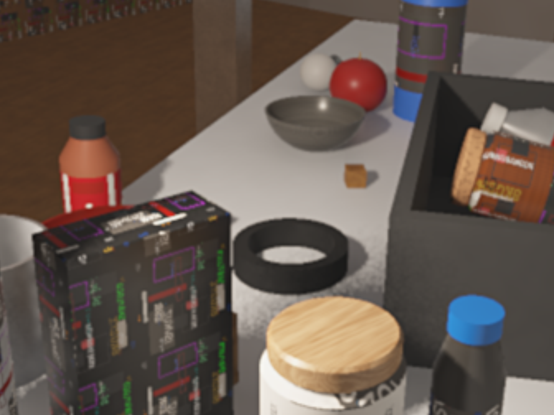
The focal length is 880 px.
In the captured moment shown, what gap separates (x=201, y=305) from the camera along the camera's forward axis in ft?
1.612

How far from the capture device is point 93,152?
79.4cm

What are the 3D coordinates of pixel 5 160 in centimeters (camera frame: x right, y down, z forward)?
(-76.7, -13.7, 267.4)

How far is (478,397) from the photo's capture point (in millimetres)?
469

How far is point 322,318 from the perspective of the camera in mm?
453

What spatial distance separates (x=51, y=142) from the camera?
2813mm

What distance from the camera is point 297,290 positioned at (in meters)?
0.737

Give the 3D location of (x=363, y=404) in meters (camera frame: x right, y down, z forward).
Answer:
(0.042, 0.094, 0.420)

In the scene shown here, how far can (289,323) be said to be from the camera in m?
0.449

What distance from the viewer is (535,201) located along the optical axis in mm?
676

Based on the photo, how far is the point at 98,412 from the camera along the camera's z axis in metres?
0.473
